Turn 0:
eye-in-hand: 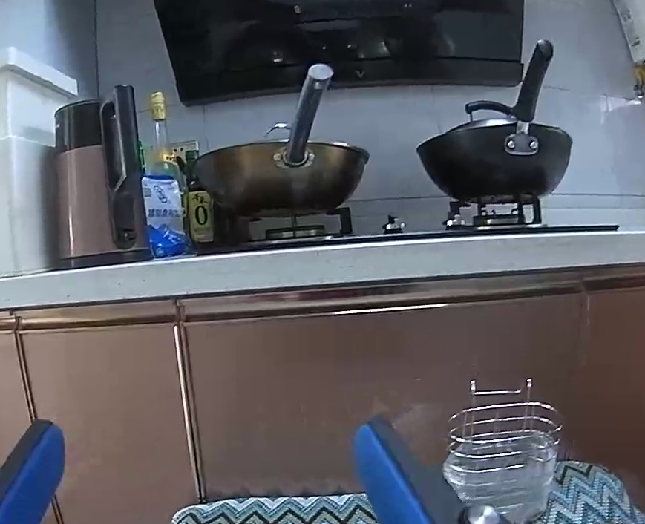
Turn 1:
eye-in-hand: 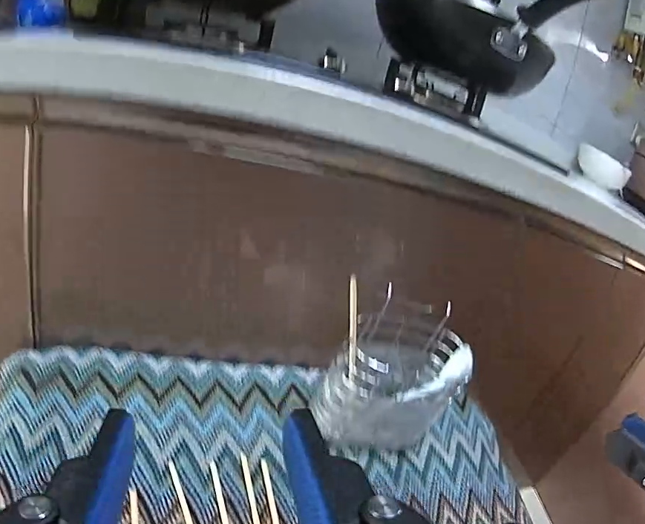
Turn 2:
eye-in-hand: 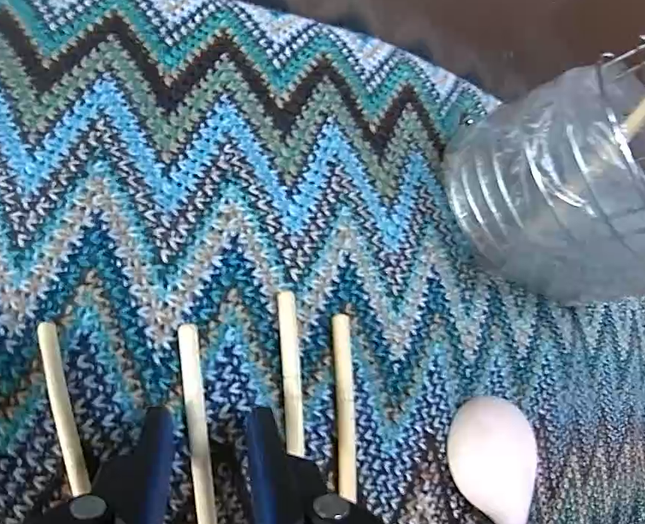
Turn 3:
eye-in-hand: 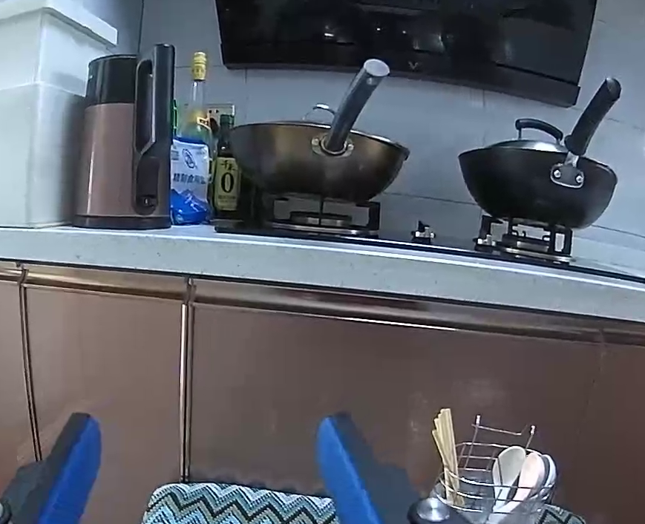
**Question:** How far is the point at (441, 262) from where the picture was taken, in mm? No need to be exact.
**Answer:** 529 millimeters.

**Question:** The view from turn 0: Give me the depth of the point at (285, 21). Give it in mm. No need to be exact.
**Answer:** 944 millimeters.

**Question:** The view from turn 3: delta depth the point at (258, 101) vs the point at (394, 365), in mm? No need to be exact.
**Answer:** 517 millimeters.

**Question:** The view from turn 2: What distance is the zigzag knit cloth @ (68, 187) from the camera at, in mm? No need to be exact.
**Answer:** 122 millimeters.

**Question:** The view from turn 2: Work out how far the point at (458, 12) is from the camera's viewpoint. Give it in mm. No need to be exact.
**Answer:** 208 millimeters.

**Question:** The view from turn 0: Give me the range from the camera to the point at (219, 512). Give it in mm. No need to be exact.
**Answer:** 531 millimeters.

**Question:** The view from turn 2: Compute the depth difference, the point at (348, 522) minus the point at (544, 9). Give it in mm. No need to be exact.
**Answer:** -124 millimeters.

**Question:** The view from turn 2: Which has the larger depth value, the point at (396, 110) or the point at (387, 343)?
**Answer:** The point at (396, 110).

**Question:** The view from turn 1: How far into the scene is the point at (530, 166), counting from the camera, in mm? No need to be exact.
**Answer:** 502 millimeters.

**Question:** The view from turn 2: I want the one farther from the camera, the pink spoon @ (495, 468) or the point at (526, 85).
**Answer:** The point at (526, 85).

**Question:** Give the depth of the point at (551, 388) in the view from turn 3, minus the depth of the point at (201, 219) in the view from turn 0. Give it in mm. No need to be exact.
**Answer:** -468 millimeters.

